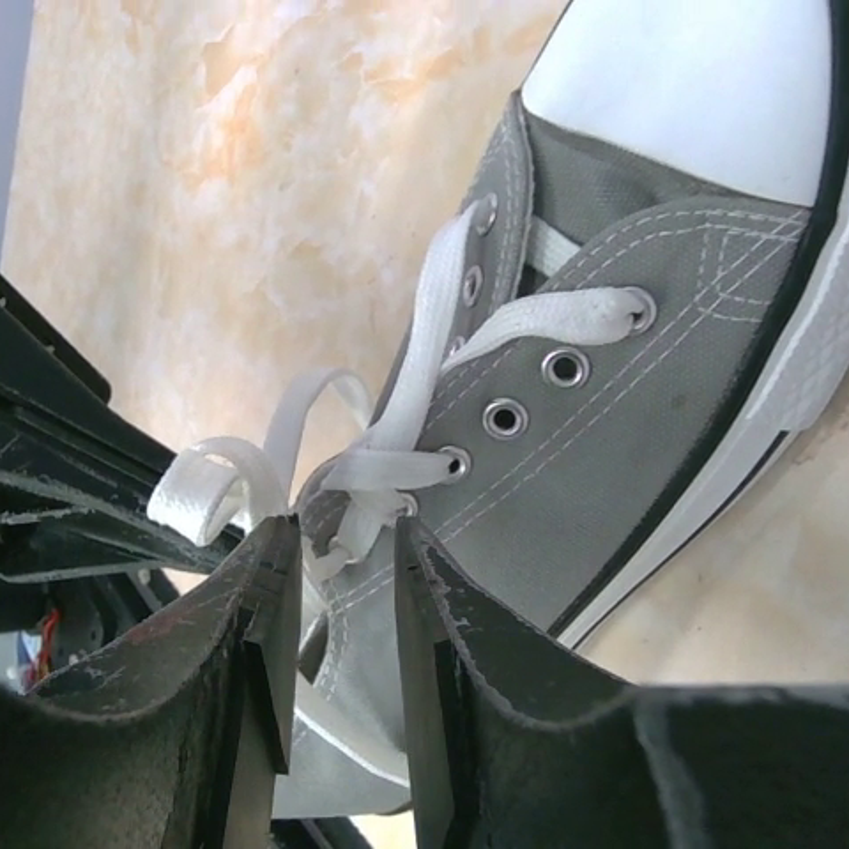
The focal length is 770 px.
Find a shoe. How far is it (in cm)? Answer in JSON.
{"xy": [662, 255], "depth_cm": 13.9}
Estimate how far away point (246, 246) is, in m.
0.33
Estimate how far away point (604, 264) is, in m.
0.14
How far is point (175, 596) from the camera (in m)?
0.39
